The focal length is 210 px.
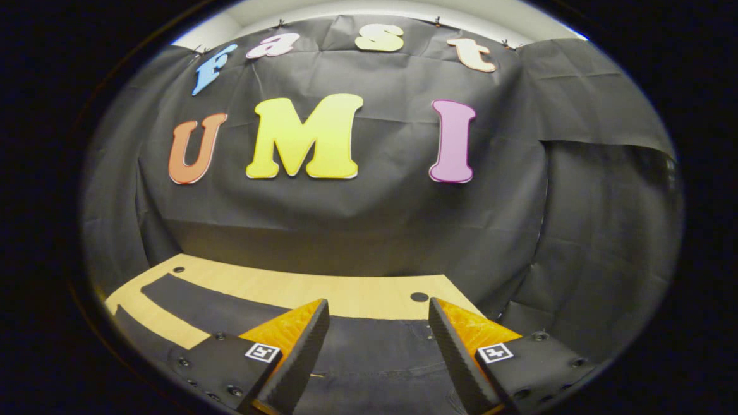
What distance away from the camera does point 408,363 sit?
8.87 inches

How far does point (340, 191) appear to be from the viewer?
55.5 cm

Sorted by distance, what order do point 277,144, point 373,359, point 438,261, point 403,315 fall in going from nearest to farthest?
point 373,359, point 403,315, point 277,144, point 438,261

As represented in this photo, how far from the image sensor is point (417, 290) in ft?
1.72

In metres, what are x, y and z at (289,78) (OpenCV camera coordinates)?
(-0.280, -0.510, 0.522)

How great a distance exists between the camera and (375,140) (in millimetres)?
551

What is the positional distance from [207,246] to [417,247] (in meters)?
0.77

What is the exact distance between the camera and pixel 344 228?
0.58 meters

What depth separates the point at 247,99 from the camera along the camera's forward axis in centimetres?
51.6

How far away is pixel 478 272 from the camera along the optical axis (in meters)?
0.62

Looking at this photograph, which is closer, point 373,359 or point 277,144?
point 373,359

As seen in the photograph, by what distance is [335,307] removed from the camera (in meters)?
0.43

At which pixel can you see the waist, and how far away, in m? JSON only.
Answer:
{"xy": [379, 365], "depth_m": 0.223}

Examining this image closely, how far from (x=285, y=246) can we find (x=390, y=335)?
43.0 cm

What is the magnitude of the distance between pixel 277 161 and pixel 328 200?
0.681ft

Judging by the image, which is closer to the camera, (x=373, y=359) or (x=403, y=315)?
(x=373, y=359)

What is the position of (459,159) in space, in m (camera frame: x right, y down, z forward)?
(0.274, -0.172, 0.565)

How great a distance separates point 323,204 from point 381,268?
0.956ft
